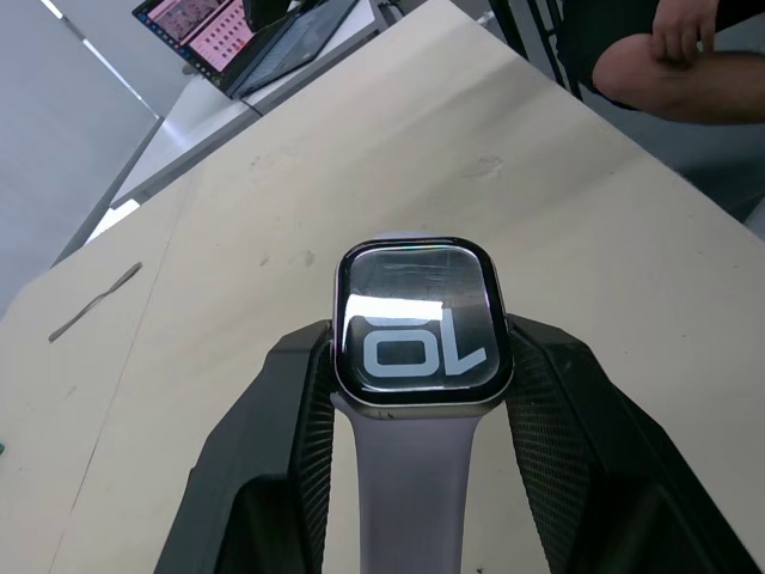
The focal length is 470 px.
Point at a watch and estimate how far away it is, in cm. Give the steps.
Location: (421, 343)
Opposite edges: (336, 405), (495, 405)
Size in the image = 495 - 336 = 159 px
True size ≈ 2.9 cm
Depth = focal length · true size / size in the image = 470 · 2.9 / 159 = 8.6 cm
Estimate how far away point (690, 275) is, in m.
0.180
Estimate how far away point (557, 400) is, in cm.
6.8
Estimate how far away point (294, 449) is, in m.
0.061
